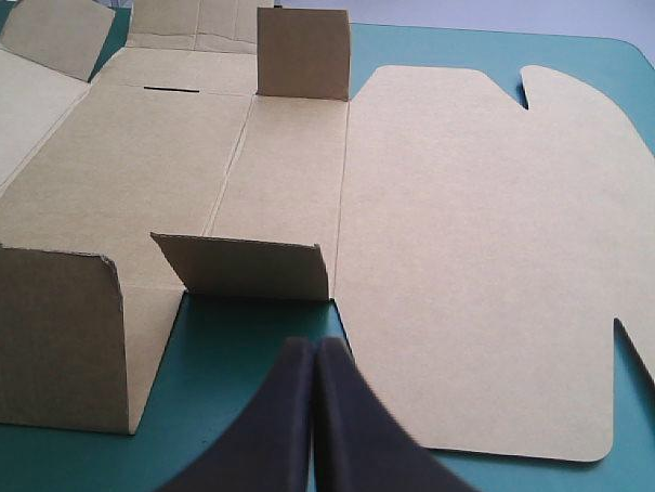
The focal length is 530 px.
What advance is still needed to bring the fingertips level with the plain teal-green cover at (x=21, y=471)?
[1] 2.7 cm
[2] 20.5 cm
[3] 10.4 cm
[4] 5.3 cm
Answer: [3] 10.4 cm
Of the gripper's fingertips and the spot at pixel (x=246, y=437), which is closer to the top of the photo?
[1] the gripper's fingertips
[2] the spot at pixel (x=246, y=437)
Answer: [1] the gripper's fingertips
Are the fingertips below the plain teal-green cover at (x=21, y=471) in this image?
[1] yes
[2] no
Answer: [2] no
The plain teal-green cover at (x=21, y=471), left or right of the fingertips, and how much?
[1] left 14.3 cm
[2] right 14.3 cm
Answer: [1] left 14.3 cm
